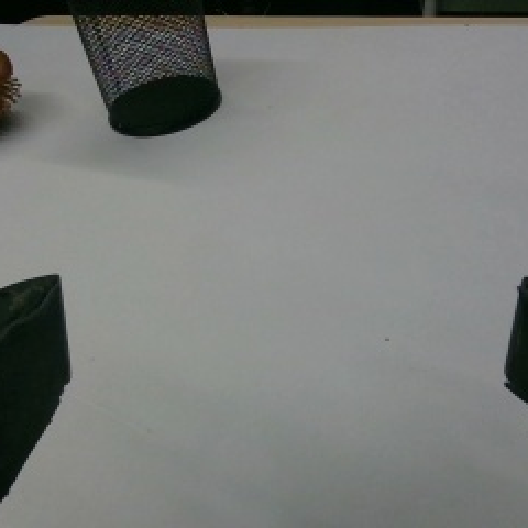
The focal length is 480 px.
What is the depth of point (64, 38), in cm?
52.2
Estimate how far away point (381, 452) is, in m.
0.15
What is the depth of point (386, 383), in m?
0.16
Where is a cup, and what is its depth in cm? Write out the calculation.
Pixel: (141, 36)
Edges: (94, 72), (210, 48)
Apparent size = √((210 - 94)² + (72 - 48)²) = 118 px
True size ≈ 7.6 cm
Depth = focal length · true size / apparent size = 480 · 7.6 / 118 = 30.9 cm
